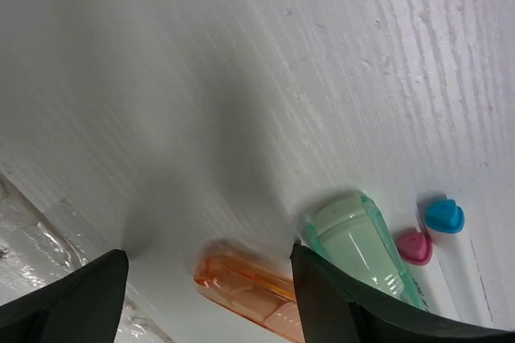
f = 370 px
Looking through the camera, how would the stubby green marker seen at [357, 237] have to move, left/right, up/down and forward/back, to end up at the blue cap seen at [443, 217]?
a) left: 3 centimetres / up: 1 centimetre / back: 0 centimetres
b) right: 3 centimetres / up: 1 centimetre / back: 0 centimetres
b)
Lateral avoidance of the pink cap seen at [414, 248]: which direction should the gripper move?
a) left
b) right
a)
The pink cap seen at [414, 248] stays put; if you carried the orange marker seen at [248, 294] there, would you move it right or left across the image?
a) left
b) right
b)
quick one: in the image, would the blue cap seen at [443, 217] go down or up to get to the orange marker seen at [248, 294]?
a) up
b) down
b)
